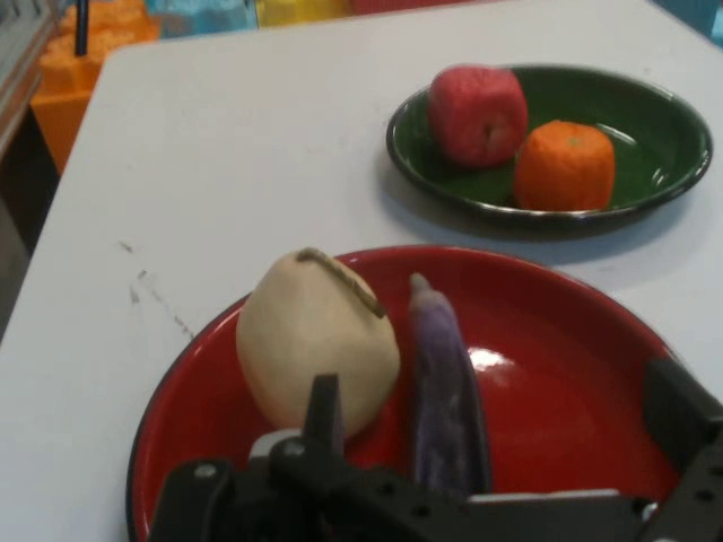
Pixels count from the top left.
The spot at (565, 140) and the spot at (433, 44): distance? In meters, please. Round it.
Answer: About 0.32m
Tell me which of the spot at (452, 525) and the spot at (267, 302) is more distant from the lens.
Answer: The spot at (267, 302)
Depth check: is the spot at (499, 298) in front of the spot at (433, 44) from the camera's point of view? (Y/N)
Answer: Y
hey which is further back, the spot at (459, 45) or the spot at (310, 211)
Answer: The spot at (459, 45)
